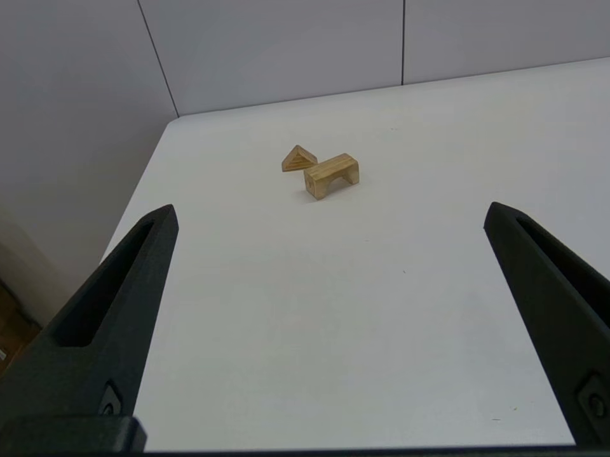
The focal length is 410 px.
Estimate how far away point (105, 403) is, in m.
0.074
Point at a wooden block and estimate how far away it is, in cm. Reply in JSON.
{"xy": [339, 167], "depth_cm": 48.0}
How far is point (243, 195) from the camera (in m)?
0.515
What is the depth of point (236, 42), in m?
0.653
